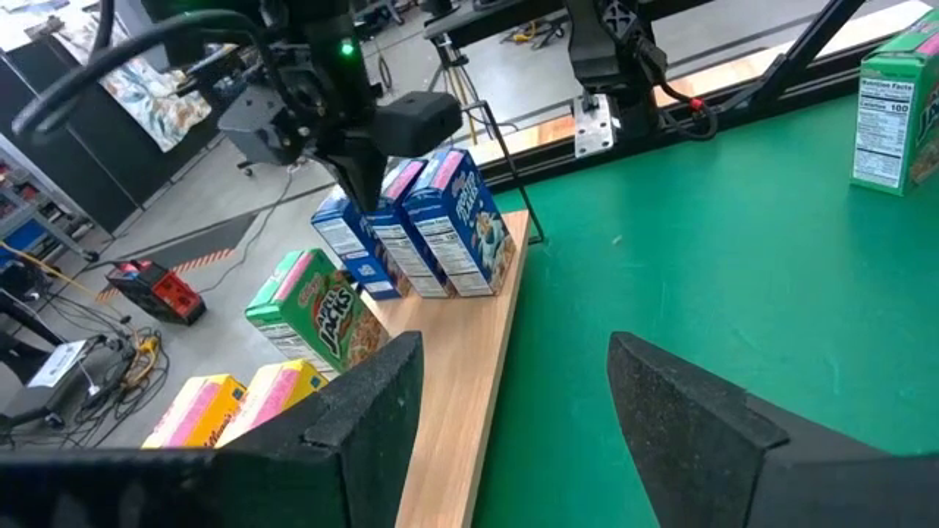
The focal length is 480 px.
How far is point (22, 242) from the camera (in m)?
3.88
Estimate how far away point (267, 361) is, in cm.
209.1
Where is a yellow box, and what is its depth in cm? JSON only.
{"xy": [285, 382], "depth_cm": 28.9}
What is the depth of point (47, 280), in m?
3.62
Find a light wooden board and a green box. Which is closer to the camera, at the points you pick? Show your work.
Light wooden board: pixel (464, 324), depth ≈ 44.4 cm
Green box: pixel (308, 313), depth ≈ 38.9 cm
Comparison: 38.9 < 44.4
Closer to the camera: green box
